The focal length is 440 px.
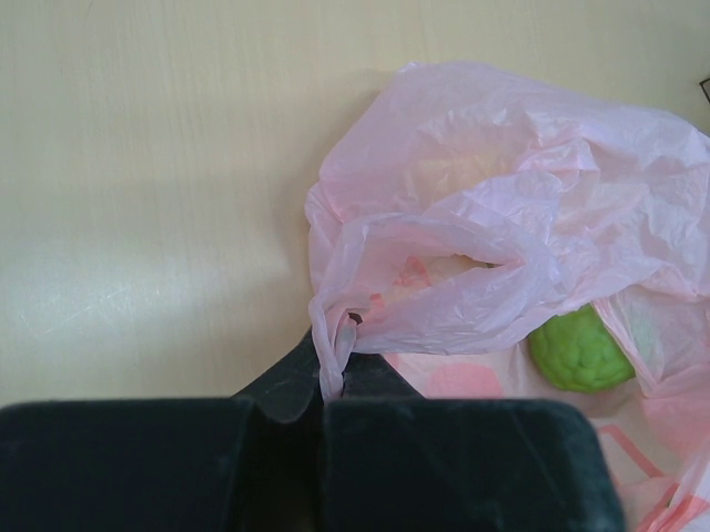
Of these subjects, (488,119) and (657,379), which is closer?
(488,119)

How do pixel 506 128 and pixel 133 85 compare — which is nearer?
pixel 506 128

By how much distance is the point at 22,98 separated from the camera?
0.240 metres

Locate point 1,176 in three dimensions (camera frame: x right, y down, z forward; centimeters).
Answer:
(-19.2, -5.1, 23.1)

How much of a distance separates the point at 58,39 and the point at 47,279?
0.464 ft

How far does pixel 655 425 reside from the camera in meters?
0.264

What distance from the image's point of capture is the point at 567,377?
29.6 cm

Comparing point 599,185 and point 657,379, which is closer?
point 599,185

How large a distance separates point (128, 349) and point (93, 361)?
0.70 inches

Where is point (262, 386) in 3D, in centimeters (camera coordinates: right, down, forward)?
(-1.9, 2.2, 8.4)

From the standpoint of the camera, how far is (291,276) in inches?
11.00

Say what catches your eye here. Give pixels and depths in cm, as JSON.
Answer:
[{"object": "bumpy green fruit", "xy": [580, 349], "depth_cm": 28.7}]

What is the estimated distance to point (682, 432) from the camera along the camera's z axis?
0.819ft

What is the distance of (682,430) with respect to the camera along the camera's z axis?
250mm

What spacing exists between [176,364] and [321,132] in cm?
17.7

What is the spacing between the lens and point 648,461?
260 mm

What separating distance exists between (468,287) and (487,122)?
0.418 feet

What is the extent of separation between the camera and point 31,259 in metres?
0.231
